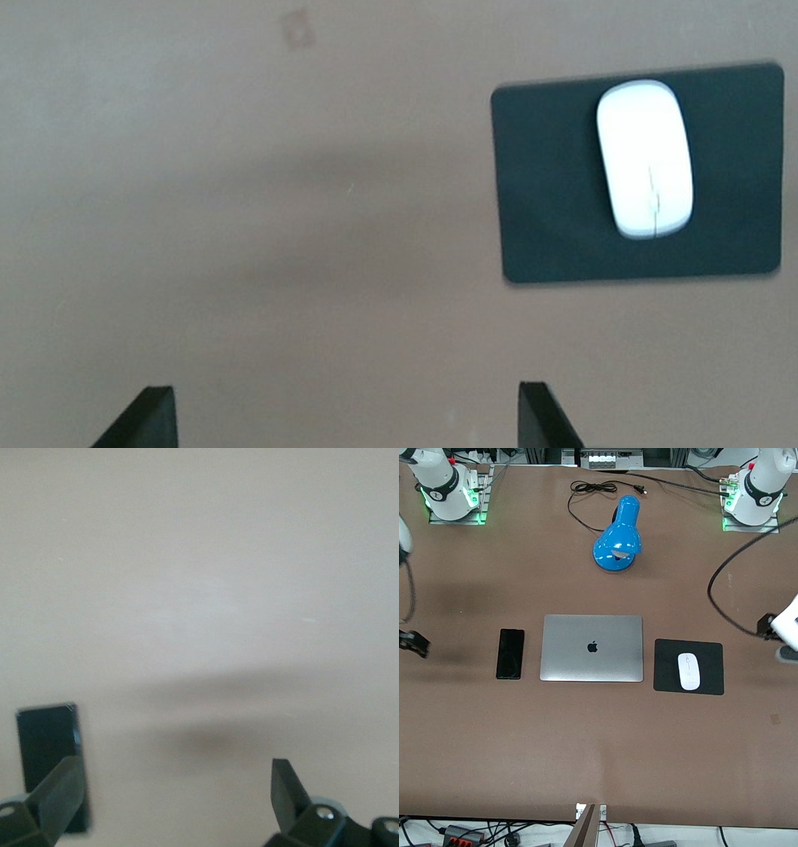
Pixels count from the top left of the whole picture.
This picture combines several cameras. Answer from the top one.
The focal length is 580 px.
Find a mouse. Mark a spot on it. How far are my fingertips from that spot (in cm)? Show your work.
Where the fingertips would meet: pixel (350, 394), depth ≈ 16.4 cm
Mouse: pixel (646, 180), depth ≈ 42.1 cm
Ahead = object depth − fingertip depth = 42.1 − 16.4 = 25.7 cm
Right of the fingertips ≈ 20.0 cm
Down from the fingertips ≈ -5.9 cm
Distance = √(ahead² + right² + down²) = √(25.7² + 20.0² + (-5.9)²) = 33.1 cm
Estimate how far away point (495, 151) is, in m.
0.454
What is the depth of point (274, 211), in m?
0.491
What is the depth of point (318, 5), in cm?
45.3
